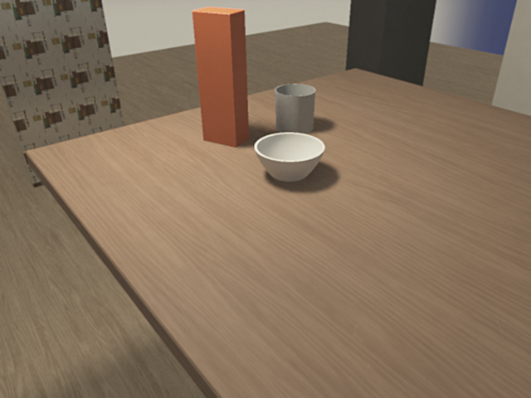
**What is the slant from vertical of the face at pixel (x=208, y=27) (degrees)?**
0

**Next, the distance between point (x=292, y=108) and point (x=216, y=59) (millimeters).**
174

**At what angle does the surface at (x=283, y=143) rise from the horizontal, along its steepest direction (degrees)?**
66

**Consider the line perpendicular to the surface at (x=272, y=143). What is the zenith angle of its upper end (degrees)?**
69

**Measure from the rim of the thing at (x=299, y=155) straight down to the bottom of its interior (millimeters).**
45

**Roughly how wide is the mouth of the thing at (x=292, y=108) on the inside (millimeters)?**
76

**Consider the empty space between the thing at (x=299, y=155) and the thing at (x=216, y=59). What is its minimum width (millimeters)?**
81

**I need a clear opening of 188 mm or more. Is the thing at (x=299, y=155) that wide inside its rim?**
no

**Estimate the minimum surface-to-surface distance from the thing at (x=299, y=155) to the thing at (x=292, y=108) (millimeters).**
103

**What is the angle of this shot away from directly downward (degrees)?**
59

